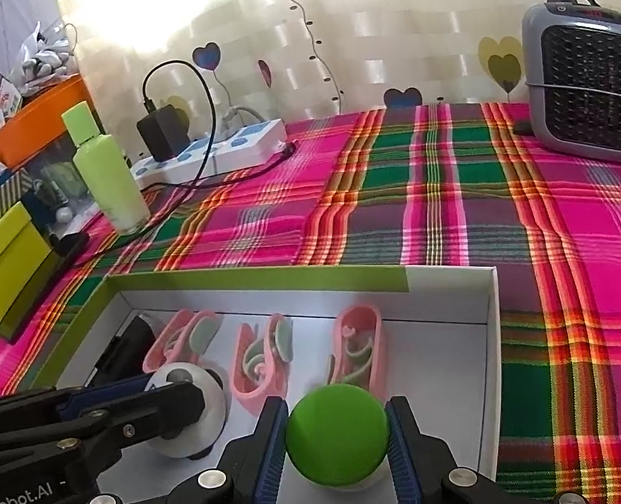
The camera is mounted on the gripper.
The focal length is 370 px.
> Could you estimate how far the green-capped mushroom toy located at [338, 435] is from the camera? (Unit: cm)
about 10 centimetres
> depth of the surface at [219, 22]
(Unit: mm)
about 442 millimetres
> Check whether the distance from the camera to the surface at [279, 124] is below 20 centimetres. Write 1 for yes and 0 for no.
0
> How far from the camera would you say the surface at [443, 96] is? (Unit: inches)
about 16 inches
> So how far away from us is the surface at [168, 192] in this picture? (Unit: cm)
about 42 centimetres
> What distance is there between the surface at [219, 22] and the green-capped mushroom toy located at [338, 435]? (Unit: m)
about 0.53 metres
